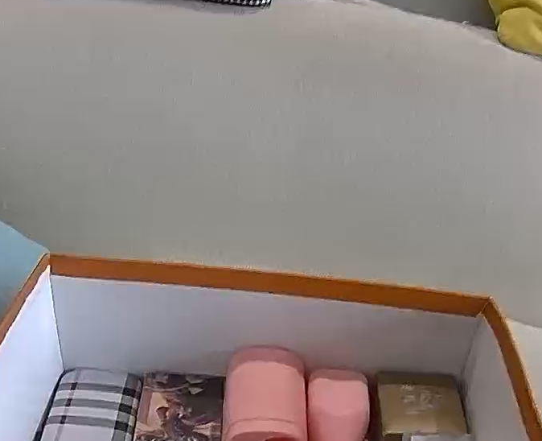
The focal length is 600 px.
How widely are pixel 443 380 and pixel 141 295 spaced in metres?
0.22

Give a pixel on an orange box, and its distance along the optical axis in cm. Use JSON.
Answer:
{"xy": [266, 278], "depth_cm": 38.1}

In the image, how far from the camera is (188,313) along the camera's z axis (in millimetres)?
379

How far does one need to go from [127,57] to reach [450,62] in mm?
333

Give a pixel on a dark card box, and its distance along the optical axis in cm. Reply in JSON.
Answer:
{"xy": [179, 433], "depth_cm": 35.2}

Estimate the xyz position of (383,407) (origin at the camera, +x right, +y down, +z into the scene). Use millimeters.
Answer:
(75, 121, 377)

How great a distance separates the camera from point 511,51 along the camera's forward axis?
62.4 cm

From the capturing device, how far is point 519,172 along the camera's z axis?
62.2 centimetres

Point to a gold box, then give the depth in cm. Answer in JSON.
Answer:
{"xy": [416, 405], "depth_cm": 38.2}

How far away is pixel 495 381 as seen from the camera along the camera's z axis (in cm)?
36.3

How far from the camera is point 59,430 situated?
34.5cm

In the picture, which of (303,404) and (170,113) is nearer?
(303,404)

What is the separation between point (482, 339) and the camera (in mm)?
392

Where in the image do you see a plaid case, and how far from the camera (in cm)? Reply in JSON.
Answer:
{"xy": [86, 428], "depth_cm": 34.9}

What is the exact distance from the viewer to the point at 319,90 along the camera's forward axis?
1.954ft

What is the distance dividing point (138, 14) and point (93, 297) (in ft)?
1.14

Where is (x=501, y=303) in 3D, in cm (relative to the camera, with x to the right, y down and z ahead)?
(26.3, 8.8, 64.6)

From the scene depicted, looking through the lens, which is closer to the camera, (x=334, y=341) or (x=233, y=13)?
(x=334, y=341)

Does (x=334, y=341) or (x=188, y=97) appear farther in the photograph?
(x=188, y=97)

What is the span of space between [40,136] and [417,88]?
0.39 meters

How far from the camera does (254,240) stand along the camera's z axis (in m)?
0.61
